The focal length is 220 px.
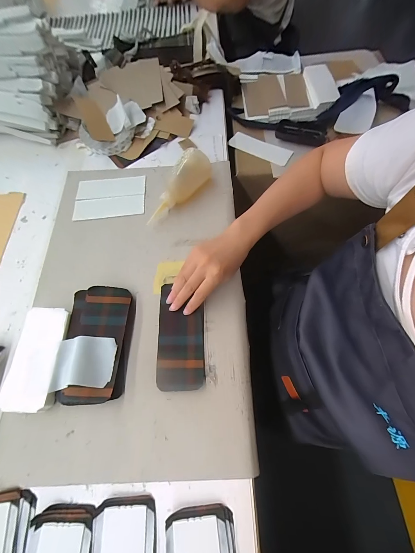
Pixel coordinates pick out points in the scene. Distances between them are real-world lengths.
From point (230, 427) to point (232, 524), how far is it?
0.099 m

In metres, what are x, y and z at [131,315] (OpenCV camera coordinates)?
(-0.126, 0.064, 0.368)

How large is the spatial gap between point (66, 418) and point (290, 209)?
48.3 centimetres

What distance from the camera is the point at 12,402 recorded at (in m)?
0.316

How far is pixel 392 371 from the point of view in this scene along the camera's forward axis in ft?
0.692

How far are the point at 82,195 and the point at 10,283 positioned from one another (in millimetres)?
219

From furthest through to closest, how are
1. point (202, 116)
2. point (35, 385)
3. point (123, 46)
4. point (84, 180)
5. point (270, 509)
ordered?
point (270, 509) → point (123, 46) → point (202, 116) → point (84, 180) → point (35, 385)

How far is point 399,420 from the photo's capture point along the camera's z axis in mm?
206

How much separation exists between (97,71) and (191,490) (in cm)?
96.0

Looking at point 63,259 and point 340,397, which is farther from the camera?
point 63,259

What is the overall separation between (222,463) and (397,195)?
0.385 metres

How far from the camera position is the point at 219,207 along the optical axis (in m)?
0.451

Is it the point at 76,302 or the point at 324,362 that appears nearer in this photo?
the point at 324,362

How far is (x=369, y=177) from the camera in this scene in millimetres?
278

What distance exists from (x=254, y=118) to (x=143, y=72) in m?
0.337

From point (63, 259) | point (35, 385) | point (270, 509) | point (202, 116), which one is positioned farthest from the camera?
point (270, 509)

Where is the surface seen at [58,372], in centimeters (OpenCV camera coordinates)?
(-22.2, 14.3, 33.2)

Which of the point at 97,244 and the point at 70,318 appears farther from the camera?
the point at 97,244

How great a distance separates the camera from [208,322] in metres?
0.362

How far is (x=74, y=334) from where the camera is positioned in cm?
35.0

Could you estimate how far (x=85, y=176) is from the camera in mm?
489

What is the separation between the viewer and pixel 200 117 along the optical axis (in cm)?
54.3

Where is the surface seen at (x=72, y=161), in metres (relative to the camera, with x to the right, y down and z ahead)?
(-0.314, -0.267, 0.515)
